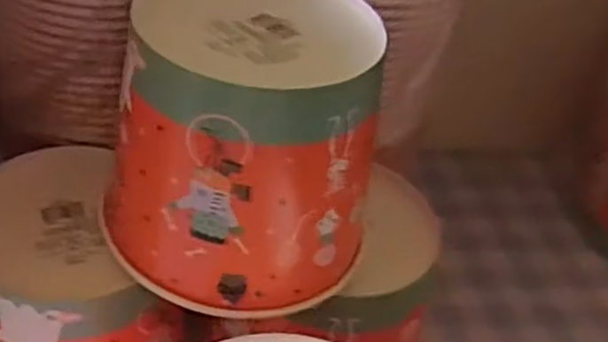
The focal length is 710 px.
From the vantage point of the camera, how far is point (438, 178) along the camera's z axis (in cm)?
73.3

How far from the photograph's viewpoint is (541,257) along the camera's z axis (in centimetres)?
66.8

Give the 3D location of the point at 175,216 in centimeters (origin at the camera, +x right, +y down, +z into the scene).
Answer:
(-6.7, 2.3, 35.8)

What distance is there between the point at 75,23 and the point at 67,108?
6.7 cm

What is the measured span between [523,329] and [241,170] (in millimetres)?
364

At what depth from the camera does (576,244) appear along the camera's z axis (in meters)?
0.683

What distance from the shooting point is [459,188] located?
0.726 meters

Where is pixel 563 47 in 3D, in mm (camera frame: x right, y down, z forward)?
(271, -134, 784)

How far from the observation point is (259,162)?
0.333 meters

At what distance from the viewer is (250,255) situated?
365mm

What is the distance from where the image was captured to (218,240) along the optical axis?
359 millimetres

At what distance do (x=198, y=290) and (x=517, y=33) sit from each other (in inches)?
22.97

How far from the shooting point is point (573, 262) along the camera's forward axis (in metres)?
0.668

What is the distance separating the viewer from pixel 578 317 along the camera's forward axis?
0.626 metres

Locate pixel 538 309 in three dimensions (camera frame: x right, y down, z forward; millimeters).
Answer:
(191, 113, 628)

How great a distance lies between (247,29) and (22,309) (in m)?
0.193

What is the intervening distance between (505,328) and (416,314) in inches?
7.08
